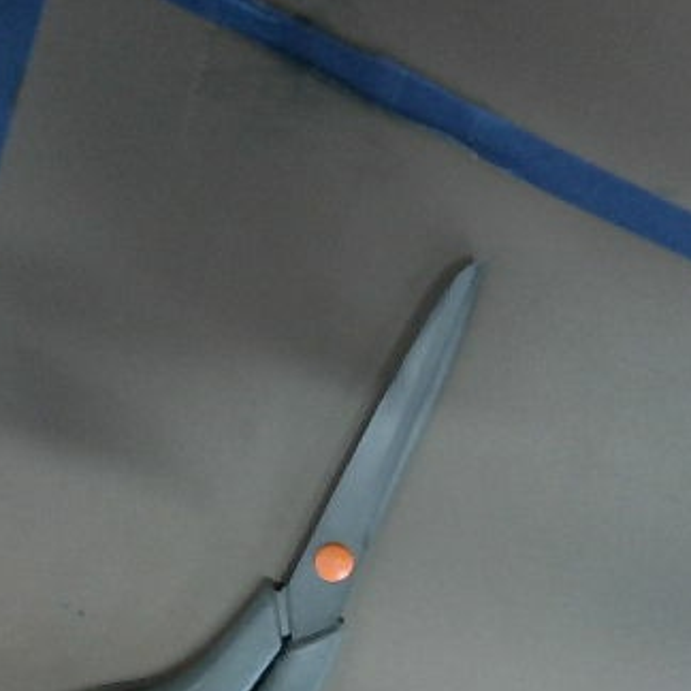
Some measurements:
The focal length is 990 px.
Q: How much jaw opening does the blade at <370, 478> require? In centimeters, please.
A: To grasp the blade at <370, 478>, the gripper must open about 1.3cm.
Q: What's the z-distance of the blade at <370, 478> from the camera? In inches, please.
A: From where the picture was taken, the blade at <370, 478> is about 9.6in away.
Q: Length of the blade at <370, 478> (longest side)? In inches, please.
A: The span of the blade at <370, 478> along its longest direction is 4.0in.
